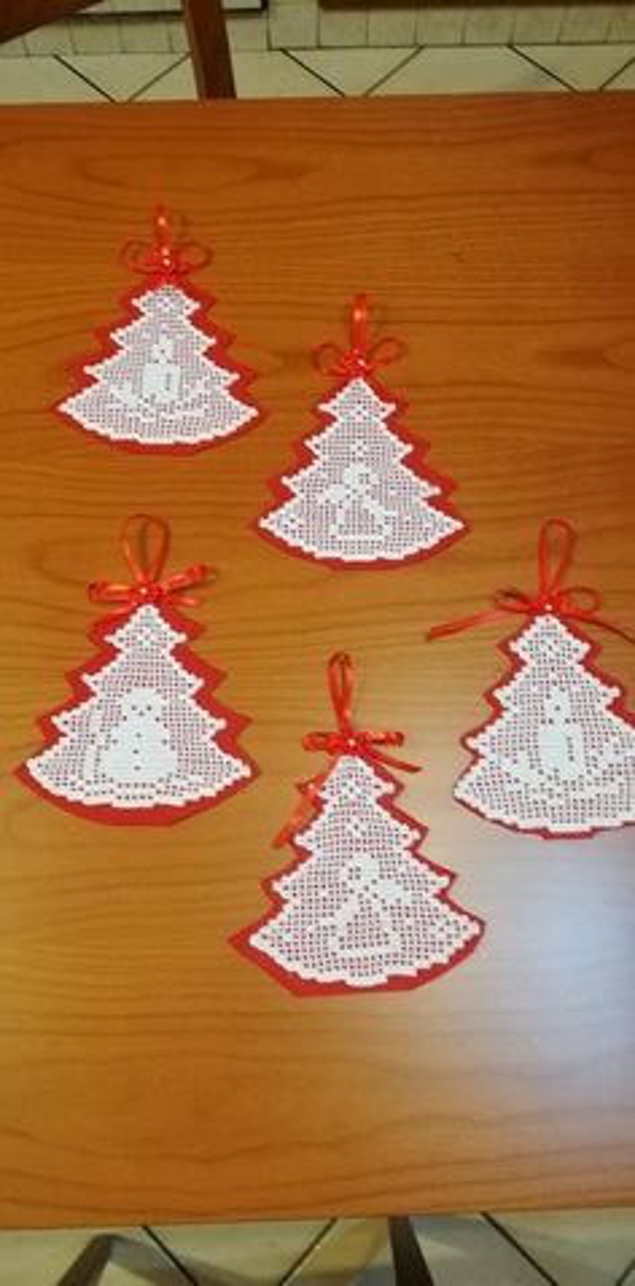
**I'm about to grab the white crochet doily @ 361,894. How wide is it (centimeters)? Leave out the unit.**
13.7

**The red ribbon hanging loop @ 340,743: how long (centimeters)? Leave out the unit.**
12.3

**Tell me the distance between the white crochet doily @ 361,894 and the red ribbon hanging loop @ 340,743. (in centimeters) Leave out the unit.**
9.7

